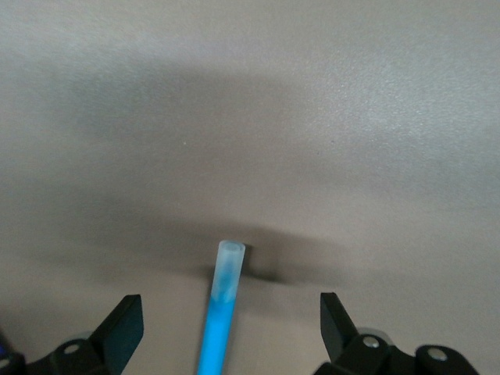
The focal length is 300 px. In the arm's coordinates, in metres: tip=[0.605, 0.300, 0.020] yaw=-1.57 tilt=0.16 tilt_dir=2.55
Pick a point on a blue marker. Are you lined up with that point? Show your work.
Blue marker: at (219, 308)
Where the gripper would land: (235, 283)
Error right in the picture: about -0.010 m
Error up in the picture: about -0.017 m
Picture right, in the arm's axes = (cos(yaw), sin(yaw)) = (cos(-1.57), sin(-1.57)) = (0.001, -1.000)
Picture up, in the arm's axes = (-sin(yaw), cos(yaw)) = (1.000, 0.001)
Move = error right * picture right + error up * picture up = -0.010 * (0.001, -1.000) + (-0.017) * (1.000, 0.001) = (-0.017, 0.010) m
Goal = tip + move = (0.605, 0.300) + (-0.017, 0.010) = (0.588, 0.310) m
Length of the move = sqrt((-0.017)^2 + 0.010^2) = 0.01972 m
Lined up (within 0.02 m)? 0.01972 < 0.02, so yes
